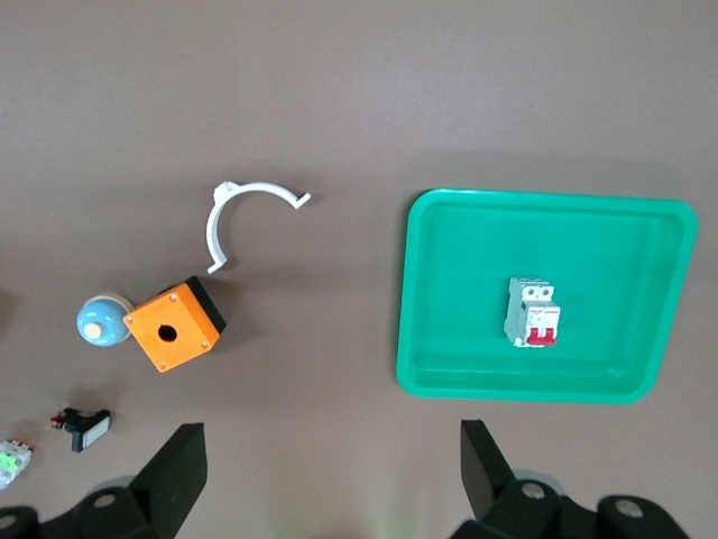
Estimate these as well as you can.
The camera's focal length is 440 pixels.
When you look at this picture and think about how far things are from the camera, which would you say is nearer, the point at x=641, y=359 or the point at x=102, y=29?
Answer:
The point at x=102, y=29
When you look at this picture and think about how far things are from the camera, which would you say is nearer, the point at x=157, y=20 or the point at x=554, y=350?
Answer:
The point at x=157, y=20
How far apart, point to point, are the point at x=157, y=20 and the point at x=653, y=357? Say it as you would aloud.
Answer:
Sixty-nine centimetres
